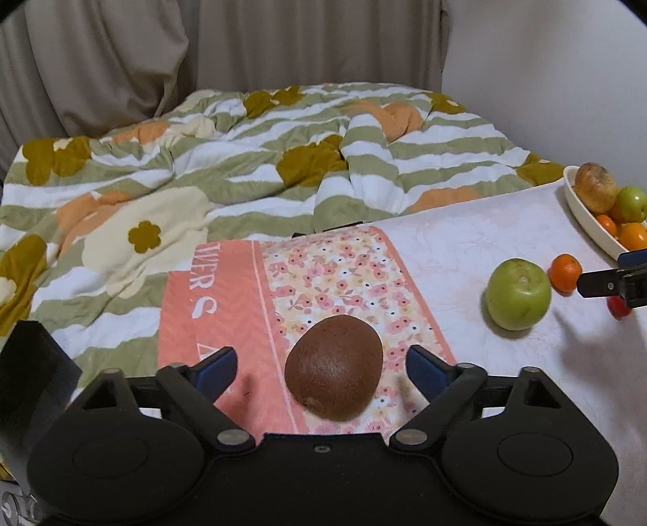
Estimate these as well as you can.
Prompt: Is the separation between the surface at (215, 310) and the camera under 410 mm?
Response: yes

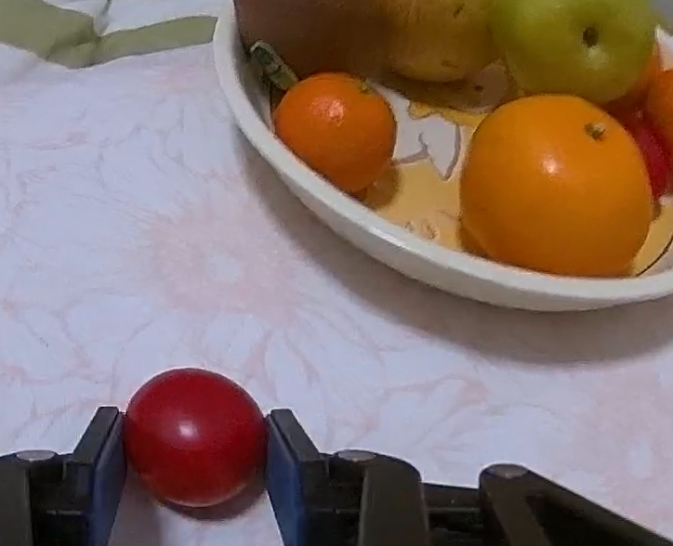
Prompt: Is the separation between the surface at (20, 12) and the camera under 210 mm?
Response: no

